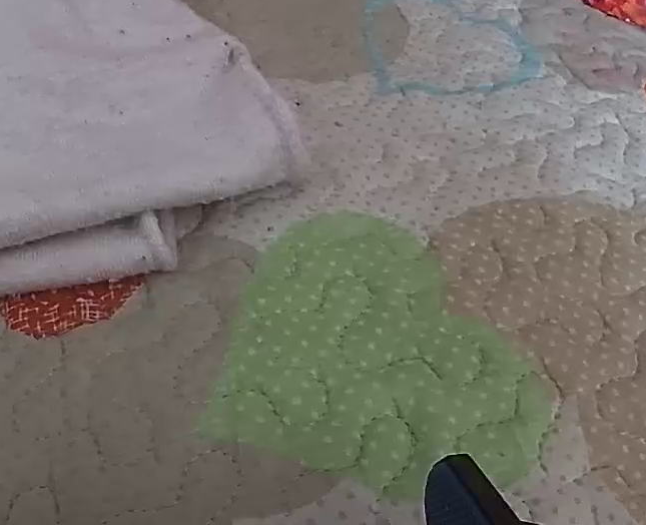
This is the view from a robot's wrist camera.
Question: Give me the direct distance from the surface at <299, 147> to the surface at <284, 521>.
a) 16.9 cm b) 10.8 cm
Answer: b) 10.8 cm

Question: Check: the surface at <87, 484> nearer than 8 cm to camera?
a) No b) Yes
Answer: a) No

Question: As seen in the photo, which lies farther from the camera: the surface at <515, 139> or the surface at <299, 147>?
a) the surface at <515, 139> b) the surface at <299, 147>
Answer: a) the surface at <515, 139>

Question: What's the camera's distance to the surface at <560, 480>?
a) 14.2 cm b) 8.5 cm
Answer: a) 14.2 cm

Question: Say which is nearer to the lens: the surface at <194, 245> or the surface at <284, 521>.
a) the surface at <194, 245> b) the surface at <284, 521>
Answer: b) the surface at <284, 521>

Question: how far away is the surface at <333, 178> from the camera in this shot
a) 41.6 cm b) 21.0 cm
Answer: b) 21.0 cm

